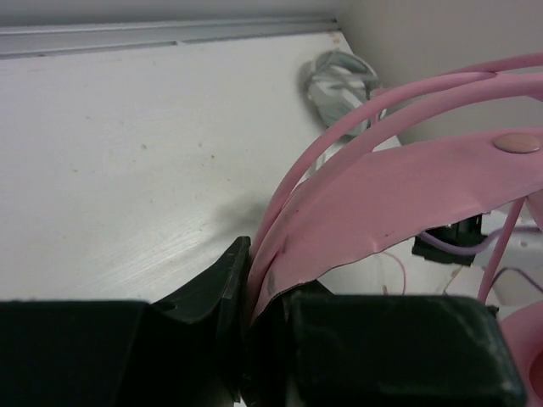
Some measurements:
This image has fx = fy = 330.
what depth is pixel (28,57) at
43.0 cm
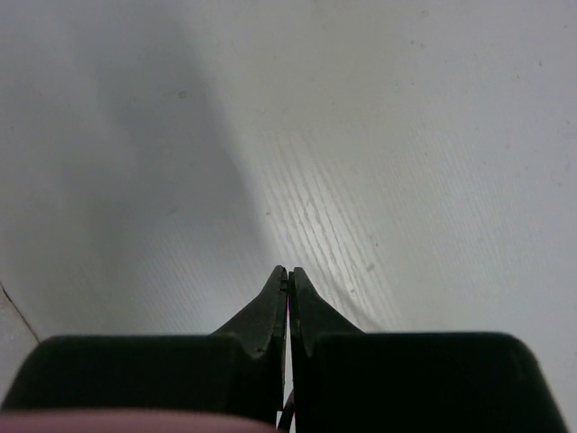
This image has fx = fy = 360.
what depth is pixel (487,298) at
24.8 cm
